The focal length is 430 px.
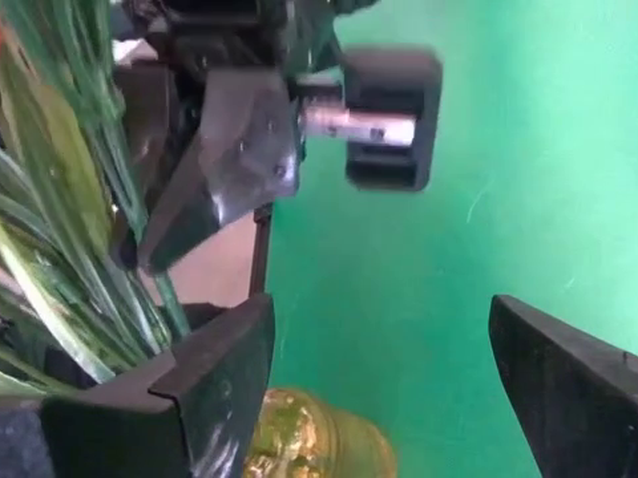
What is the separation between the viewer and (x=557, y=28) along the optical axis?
397 mm

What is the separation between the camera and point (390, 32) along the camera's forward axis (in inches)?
21.83

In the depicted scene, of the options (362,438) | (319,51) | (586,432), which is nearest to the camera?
(586,432)

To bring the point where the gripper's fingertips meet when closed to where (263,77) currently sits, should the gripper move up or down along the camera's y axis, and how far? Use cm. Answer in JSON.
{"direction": "up", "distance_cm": 7.8}

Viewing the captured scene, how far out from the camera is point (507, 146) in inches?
13.99

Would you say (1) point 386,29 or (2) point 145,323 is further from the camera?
(1) point 386,29

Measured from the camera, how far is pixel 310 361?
0.345 metres

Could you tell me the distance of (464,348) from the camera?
28.4cm

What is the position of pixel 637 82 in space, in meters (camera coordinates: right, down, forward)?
(0.250, -0.123, 0.321)

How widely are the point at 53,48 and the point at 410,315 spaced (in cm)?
26.9

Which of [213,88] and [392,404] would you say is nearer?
[213,88]

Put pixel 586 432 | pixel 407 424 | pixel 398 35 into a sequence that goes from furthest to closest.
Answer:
pixel 398 35
pixel 407 424
pixel 586 432

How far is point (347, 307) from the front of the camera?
1.166 ft

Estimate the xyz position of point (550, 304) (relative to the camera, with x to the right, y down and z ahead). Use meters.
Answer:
(0.150, 0.043, 0.269)

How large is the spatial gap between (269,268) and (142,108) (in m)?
0.277

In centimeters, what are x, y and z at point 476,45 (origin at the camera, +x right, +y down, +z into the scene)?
(16.8, -20.6, 44.8)

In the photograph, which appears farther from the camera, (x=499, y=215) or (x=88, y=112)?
(x=499, y=215)

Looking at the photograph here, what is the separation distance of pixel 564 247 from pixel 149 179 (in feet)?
0.867

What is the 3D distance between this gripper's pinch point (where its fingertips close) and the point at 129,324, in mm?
85

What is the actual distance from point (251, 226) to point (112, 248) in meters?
0.355

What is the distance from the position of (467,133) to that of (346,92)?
25.2 centimetres

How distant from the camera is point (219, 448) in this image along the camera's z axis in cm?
7.3

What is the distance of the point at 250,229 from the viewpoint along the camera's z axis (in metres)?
0.492

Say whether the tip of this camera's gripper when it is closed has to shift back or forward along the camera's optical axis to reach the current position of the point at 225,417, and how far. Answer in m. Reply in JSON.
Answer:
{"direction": "back", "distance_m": 0.034}

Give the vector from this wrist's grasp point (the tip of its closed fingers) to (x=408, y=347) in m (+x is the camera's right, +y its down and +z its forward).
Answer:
(0.048, 0.059, 0.199)

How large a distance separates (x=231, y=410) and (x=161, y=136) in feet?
0.364

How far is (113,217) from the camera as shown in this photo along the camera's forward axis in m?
0.137
